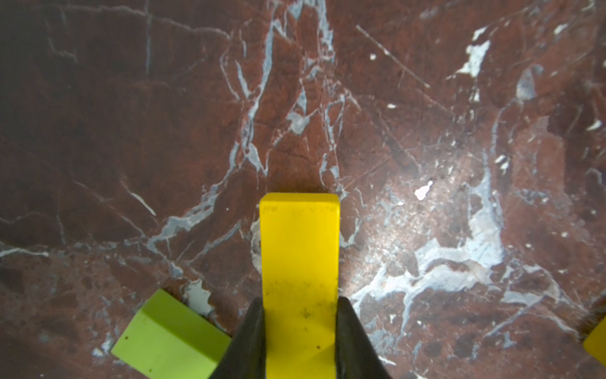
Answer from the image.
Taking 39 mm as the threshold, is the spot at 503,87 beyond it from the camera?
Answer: Yes
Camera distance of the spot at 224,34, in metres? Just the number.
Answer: 0.08
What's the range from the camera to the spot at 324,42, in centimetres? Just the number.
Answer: 8
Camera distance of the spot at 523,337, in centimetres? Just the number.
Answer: 11
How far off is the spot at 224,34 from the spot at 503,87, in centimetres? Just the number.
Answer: 11
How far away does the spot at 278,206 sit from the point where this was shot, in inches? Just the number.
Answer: 3
